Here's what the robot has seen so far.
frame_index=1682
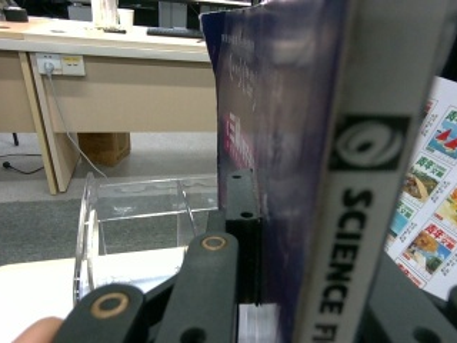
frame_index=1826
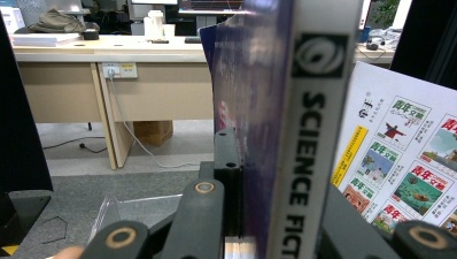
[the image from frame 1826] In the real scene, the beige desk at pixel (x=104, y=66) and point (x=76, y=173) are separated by 0.71 m, point to point.
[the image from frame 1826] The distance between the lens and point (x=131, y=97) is 1.38 m.
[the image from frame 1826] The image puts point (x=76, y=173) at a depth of 1.51 m.
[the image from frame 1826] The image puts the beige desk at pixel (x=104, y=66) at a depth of 1.27 m.
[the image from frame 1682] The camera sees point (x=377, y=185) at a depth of 0.04 m.
